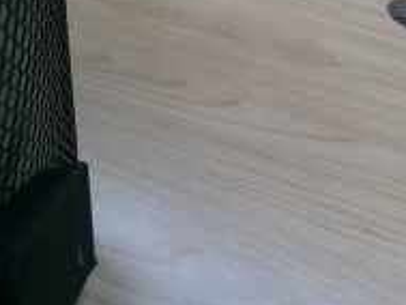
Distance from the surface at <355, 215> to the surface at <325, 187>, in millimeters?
20 millimeters
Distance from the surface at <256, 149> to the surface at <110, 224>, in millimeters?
83 millimeters
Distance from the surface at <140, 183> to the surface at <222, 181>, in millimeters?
39 millimeters
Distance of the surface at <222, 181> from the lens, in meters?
0.224 meters
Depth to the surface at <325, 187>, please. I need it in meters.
0.226 meters
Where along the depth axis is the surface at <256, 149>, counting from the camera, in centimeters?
23.9 centimeters
